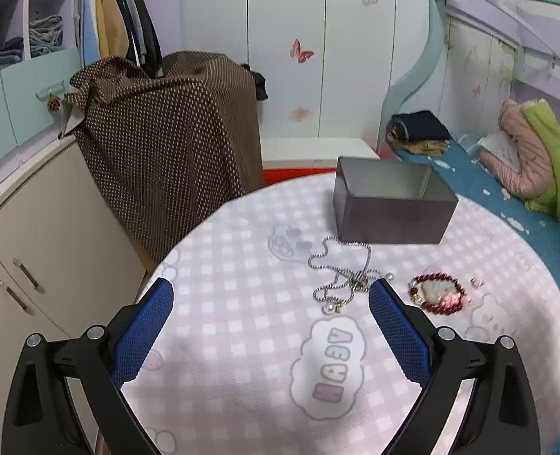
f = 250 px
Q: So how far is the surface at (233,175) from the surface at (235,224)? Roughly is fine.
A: 369 mm
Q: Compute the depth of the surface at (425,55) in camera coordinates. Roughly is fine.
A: 1006 mm
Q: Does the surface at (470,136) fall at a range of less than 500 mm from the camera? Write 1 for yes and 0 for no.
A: 0
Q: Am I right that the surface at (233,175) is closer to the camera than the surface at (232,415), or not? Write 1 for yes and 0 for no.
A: 0
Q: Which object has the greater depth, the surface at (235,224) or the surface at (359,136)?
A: The surface at (359,136)
